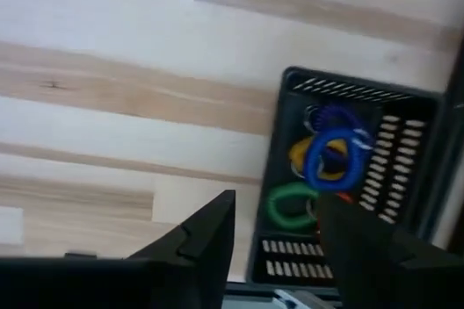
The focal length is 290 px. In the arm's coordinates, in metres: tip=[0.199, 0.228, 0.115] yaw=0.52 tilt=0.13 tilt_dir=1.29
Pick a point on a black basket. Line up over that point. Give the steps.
Black basket: at (399, 111)
Where the gripper would land: (248, 133)
Error right in the image ≈ 0.112 m
Error up in the image ≈ 0.020 m
Image right, in the arm's axes = (cos(yaw), sin(yaw)) = (cos(0.52), sin(0.52)) = (0.868, 0.497)
Image up, in the arm's axes = (-sin(yaw), cos(yaw)) = (-0.497, 0.868)
Move = error right * image right + error up * image up = 0.112 * (0.868, 0.497) + 0.020 * (-0.497, 0.868) = (0.087, 0.073) m
Target = tip + move = (0.199, 0.228) + (0.087, 0.073) = (0.286, 0.301) m
Distance to move = sqrt(0.087^2 + 0.073^2) = 0.114 m
Lined up before moving (within 0.02 m)? 0.114 >= 0.02, so no
